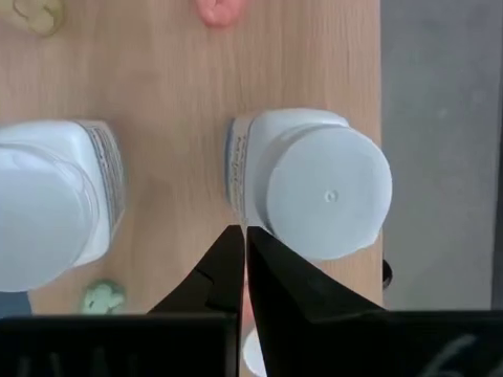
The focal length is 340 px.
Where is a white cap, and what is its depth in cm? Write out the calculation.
Pixel: (329, 182)
Endpoints: (328, 127), (328, 259)
Span in pixels = 259 − 127 = 132 px
True span ≈ 4.0 cm
Distance = focal length × true span ÷ span in pixels = 340 × 4.0 ÷ 132 = 10.3 cm
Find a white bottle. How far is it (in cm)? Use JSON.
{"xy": [26, 198], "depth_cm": 8.5}
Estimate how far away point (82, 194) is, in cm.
9.2
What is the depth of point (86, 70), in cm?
15.8
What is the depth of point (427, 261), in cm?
138.0
